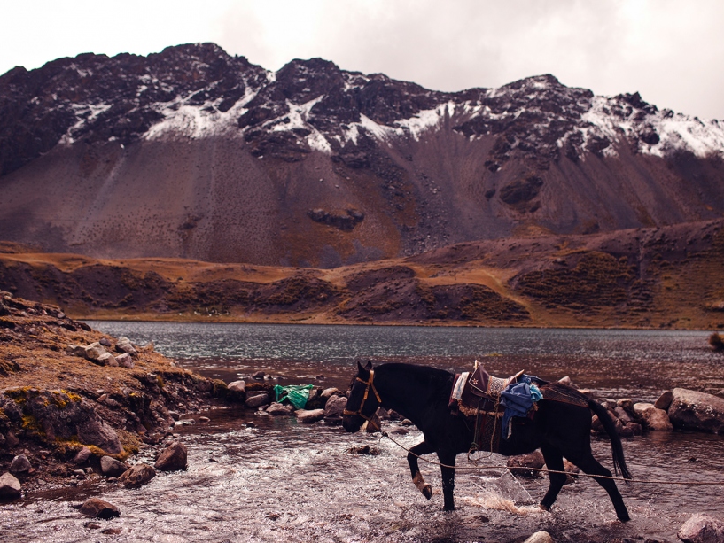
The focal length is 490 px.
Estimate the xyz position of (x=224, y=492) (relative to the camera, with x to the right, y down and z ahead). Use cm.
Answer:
(-340, 551, 1212)

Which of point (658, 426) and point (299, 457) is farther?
point (658, 426)

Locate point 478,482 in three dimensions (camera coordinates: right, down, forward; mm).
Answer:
(3186, 5787, 13231)

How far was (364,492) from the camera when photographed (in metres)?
12.4

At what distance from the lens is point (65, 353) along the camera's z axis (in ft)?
63.2

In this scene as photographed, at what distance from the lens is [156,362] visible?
990 inches

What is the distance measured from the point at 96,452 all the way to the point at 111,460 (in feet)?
2.88

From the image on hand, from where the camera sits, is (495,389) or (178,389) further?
(178,389)

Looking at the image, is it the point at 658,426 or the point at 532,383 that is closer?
the point at 532,383

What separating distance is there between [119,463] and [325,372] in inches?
1039

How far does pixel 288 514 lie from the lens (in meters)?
10.9

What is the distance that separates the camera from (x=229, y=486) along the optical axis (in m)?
12.6

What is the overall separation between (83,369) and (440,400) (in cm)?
1377

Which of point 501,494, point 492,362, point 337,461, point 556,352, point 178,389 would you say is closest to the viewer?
point 501,494

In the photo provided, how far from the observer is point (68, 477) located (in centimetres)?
1238

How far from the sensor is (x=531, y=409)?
411 inches

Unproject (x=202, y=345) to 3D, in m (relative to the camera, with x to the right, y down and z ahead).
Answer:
(-21.69, 10.09, 66.62)

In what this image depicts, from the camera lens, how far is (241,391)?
80.5ft

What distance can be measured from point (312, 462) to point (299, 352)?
1710 inches

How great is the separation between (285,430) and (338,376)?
1700 centimetres

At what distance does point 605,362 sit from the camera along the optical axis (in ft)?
163

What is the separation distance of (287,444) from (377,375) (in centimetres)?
719

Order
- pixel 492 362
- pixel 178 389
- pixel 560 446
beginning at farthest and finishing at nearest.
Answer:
1. pixel 492 362
2. pixel 178 389
3. pixel 560 446
